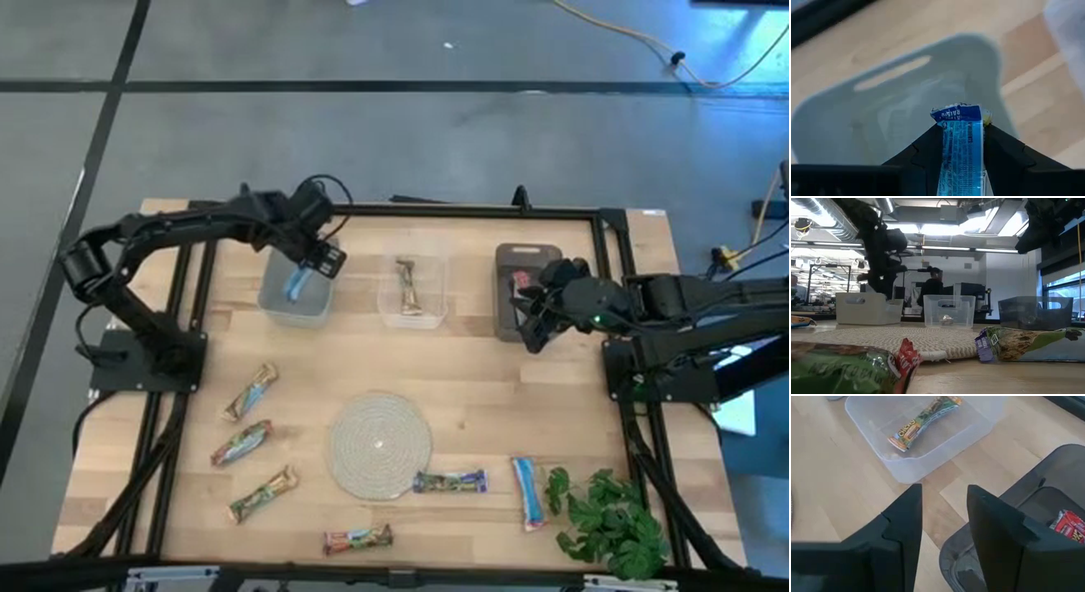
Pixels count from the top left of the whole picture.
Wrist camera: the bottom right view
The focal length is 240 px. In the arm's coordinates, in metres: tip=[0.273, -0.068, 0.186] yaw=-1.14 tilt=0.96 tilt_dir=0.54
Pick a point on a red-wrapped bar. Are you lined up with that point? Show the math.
Red-wrapped bar: at (1072, 526)
Spot straight below the gripper: (955, 571)
Gap right in the picture ≈ 0.128 m
Gap up in the picture ≈ 0.036 m
Picture right, in the arm's axes = (cos(yaw), sin(yaw)) = (cos(-1.14), sin(-1.14)) = (0.418, -0.909)
Picture up, in the arm's axes = (-sin(yaw), cos(yaw)) = (0.909, 0.418)
Move = gap right × picture right + gap up × picture up = 0.128 × (0.418, -0.909) + 0.036 × (0.909, 0.418) = (0.086, -0.101) m
Target = tip + move = (0.273, -0.068) + (0.086, -0.101) = (0.359, -0.169) m
Distance to move = √(0.086² + (-0.101)²) = 0.133 m
Lined up (within 0.02 m)? 0.133 ≥ 0.02, so no
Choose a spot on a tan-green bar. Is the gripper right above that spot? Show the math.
Tan-green bar: at (924, 418)
Spot straight below the gripper: (955, 571)
Gap right in the picture ≈ -0.029 m
Gap up in the picture ≈ 0.212 m
Picture right, in the arm's axes = (cos(yaw), sin(yaw)) = (cos(-1.14), sin(-1.14)) = (0.418, -0.909)
Picture up, in the arm's axes = (-sin(yaw), cos(yaw)) = (0.909, 0.418)
Move = gap right × picture right + gap up × picture up = -0.029 × (0.418, -0.909) + 0.212 × (0.909, 0.418) = (0.181, 0.115) m
Target = tip + move = (0.273, -0.068) + (0.181, 0.115) = (0.454, 0.047) m
Distance to move = √(0.181² + 0.115²) = 0.214 m
Lined up (within 0.02 m)? 0.214 ≥ 0.02, so no
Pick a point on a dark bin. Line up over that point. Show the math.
Dark bin: at (1065, 488)
Spot straight below the gripper: (955, 571)
Gap right in the picture ≈ 0.147 m
Gap up in the picture ≈ 0.093 m
Picture right, in the arm's axes = (cos(yaw), sin(yaw)) = (cos(-1.14), sin(-1.14)) = (0.418, -0.909)
Picture up, in the arm's axes = (-sin(yaw), cos(yaw)) = (0.909, 0.418)
Move = gap right × picture right + gap up × picture up = 0.147 × (0.418, -0.909) + 0.093 × (0.909, 0.418) = (0.146, -0.095) m
Target = tip + move = (0.273, -0.068) + (0.146, -0.095) = (0.419, -0.163) m
Distance to move = √(0.146² + (-0.095)²) = 0.174 m
Lined up already (within 0.02 m)? 0.174 ≥ 0.02, so no
